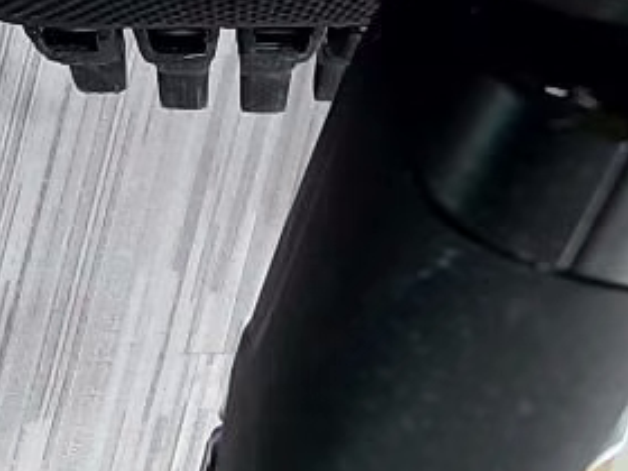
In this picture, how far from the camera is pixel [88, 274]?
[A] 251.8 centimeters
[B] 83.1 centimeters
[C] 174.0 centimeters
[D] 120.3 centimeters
B
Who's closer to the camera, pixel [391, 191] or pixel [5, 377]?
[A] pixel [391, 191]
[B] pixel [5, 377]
A
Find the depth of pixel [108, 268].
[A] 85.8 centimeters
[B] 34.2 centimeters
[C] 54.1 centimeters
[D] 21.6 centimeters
A
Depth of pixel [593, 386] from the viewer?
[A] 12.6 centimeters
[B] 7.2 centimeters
B
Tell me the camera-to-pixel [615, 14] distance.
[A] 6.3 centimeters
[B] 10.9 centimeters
A
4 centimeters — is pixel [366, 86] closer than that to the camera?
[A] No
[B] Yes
A
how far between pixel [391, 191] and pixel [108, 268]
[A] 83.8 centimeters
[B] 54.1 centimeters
A
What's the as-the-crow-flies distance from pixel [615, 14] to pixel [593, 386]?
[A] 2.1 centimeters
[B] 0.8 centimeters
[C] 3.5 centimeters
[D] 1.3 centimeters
C
